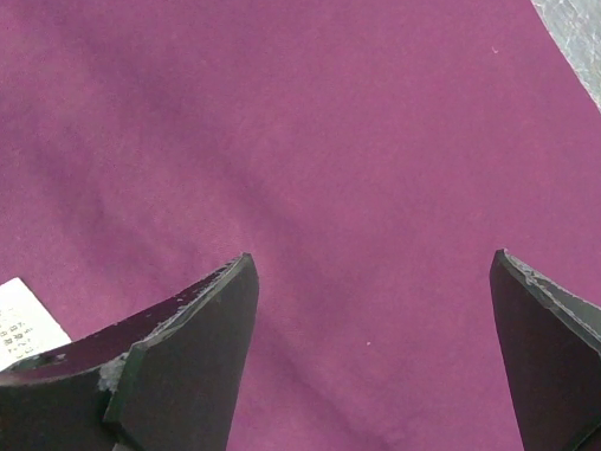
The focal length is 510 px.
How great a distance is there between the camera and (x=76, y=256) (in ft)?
0.755

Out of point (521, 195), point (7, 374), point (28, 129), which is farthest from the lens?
point (521, 195)

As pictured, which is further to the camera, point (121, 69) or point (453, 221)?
point (453, 221)

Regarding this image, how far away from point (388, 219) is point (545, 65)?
7.37 inches

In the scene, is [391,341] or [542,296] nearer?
[542,296]

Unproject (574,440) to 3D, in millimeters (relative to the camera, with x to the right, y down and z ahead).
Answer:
(47, 37, 83)

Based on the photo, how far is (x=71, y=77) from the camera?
23.6 centimetres

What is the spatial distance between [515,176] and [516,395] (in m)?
0.246

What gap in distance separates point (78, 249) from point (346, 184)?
0.133 m

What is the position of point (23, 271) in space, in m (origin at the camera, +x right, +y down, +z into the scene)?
(-0.109, 0.018, 0.223)

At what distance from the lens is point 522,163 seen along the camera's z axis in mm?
336

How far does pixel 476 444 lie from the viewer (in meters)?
0.298

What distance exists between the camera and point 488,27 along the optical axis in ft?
1.102

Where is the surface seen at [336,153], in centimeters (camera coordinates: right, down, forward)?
(2.1, -4.0, 28.2)

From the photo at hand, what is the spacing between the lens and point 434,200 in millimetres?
305

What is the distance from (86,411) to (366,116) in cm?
24.8

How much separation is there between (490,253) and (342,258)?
0.107m

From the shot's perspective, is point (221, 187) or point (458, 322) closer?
point (221, 187)

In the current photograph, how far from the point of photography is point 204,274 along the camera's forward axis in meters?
0.249

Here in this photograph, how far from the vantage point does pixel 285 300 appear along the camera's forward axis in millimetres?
262

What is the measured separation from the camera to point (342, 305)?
27.4 centimetres

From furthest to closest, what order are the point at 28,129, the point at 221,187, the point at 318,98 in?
1. the point at 318,98
2. the point at 221,187
3. the point at 28,129

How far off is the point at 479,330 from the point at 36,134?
25.6 centimetres
